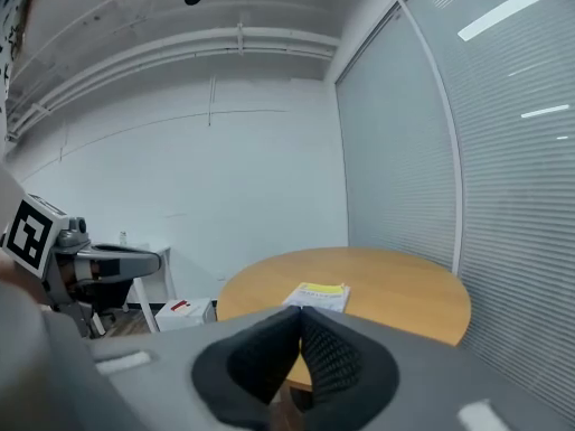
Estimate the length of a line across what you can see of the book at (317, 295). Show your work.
True span ≈ 17.8 cm
Opposite edges: (293, 292), (347, 299)
Apparent span = √((347 − 293)² + (299 − 292)²) = 54 px
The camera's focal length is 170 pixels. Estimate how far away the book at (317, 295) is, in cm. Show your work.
Depth = focal length × true span / apparent span = 170 × 17.8 / 54 = 56.0 cm
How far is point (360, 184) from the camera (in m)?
1.435
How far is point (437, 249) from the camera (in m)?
0.756
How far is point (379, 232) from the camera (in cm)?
123.3
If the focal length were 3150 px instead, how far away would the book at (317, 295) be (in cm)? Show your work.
Depth = focal length × true span / apparent span = 3150 × 17.8 / 54 = 1038.3 cm
